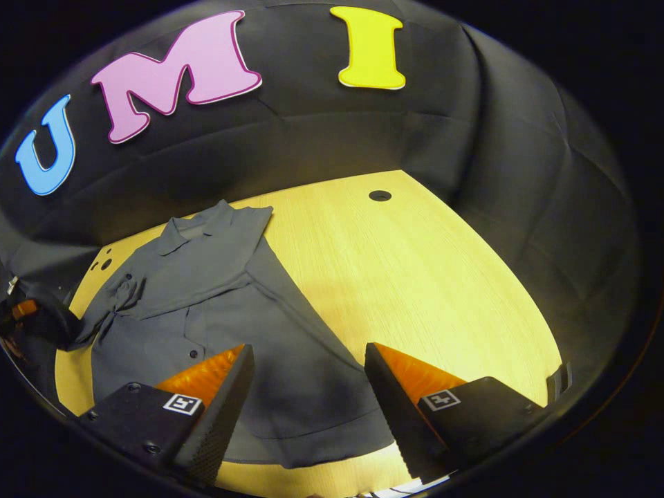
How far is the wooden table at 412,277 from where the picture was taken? From where the picture was taken, the wooden table at 412,277 is about 32.4 cm away.
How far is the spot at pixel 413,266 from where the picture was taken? From where the picture was taken, the spot at pixel 413,266 is about 34.1 cm away.
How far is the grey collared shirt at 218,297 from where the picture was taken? From where the picture was taken, the grey collared shirt at 218,297 is about 31.8 cm away.
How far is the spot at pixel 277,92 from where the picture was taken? From where the picture was taken, the spot at pixel 277,92 is about 34.0 cm away.
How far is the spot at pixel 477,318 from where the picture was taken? From where the picture was taken, the spot at pixel 477,318 is about 25.0 cm away.
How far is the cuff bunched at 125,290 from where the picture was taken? From where the picture was taken, the cuff bunched at 125,290 is about 27.6 cm away.
